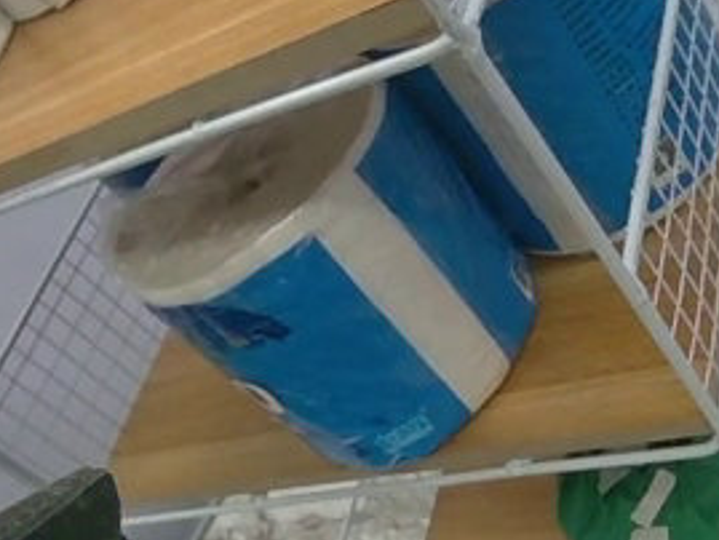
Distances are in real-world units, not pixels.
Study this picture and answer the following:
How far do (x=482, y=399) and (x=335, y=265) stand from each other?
7.6cm

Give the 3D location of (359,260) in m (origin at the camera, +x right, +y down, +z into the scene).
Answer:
(0.001, -0.002, 0.309)

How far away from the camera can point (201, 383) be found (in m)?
0.478

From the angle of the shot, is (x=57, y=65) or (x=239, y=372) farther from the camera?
(x=239, y=372)

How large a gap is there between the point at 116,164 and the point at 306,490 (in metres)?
0.177

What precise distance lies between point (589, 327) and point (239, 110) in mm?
157

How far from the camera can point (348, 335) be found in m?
0.318

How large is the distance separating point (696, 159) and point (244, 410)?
8.30 inches

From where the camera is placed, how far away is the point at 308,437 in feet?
1.177

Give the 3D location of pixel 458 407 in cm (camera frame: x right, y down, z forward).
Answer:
(3.3, 4.6, 34.3)

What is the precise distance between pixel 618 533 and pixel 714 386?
154 mm

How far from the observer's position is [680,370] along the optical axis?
0.292 metres

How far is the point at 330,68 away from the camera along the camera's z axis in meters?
0.229

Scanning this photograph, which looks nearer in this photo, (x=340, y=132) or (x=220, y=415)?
(x=340, y=132)

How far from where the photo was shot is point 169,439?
465mm

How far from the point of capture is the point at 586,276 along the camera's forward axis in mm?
364

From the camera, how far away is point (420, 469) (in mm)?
356

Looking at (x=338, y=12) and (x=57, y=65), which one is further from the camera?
(x=57, y=65)

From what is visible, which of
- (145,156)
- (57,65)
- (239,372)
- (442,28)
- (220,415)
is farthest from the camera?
(220,415)

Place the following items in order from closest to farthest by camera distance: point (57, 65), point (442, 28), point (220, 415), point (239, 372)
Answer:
point (442, 28) < point (57, 65) < point (239, 372) < point (220, 415)

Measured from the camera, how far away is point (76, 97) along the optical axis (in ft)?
0.926

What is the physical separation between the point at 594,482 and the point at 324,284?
7.78 inches

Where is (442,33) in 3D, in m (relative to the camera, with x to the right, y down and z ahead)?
(0.017, -0.046, 0.211)
